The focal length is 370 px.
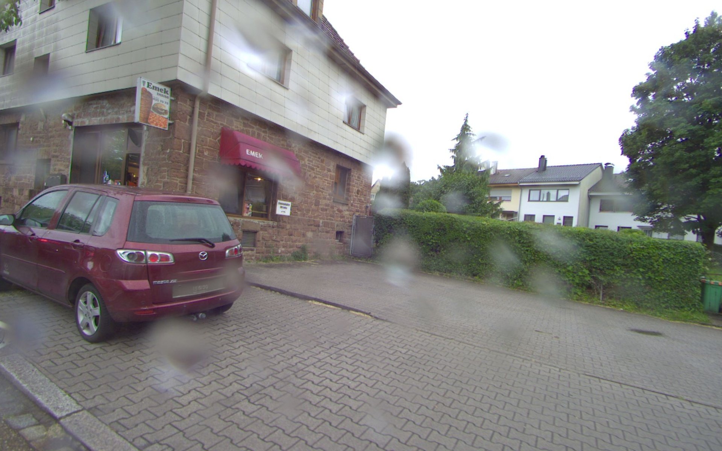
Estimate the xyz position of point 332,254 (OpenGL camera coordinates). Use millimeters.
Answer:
(-1122, -678, -13638)

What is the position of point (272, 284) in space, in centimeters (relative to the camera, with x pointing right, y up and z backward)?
(-176, -91, -721)

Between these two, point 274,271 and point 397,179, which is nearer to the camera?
point 274,271

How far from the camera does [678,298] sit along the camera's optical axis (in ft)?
32.0

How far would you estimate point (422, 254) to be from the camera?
13198mm

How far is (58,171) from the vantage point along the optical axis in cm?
1062

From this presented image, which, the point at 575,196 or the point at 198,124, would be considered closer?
the point at 198,124

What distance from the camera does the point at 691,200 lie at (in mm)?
24373

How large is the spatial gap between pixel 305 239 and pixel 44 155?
8046mm

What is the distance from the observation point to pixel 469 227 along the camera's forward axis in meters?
12.5

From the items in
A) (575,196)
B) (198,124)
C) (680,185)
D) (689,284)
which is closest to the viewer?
(198,124)

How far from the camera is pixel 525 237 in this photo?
11.8 metres

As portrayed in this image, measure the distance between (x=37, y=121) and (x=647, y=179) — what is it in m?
31.6

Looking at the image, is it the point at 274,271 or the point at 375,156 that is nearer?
the point at 274,271

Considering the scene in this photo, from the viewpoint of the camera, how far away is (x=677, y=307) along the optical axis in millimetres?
9760

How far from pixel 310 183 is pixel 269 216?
1998 mm

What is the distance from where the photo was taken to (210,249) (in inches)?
162

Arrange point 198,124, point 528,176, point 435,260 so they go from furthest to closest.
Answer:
point 528,176
point 435,260
point 198,124

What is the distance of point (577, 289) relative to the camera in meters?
11.0

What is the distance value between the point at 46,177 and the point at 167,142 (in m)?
5.61

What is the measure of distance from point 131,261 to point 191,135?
5.77m

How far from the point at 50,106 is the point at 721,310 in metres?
20.1

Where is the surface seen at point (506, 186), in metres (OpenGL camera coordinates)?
(16.50, 5.39, -42.57)
